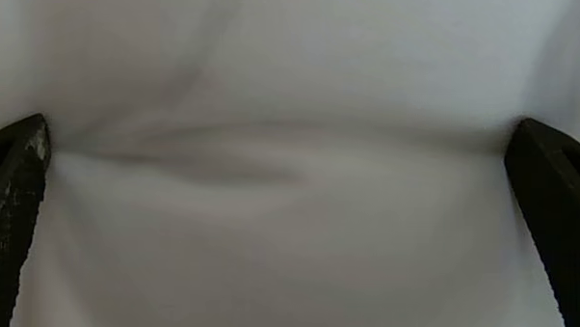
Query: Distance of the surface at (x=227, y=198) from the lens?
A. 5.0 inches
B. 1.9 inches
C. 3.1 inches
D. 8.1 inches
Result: A. 5.0 inches
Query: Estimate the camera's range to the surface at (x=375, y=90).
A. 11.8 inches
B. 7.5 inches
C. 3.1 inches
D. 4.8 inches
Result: D. 4.8 inches
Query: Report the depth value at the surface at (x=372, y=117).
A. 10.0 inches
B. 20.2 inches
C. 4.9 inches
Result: C. 4.9 inches
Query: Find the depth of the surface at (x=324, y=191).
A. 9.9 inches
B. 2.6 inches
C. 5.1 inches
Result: C. 5.1 inches
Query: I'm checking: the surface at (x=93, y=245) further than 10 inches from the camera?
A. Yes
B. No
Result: B. No
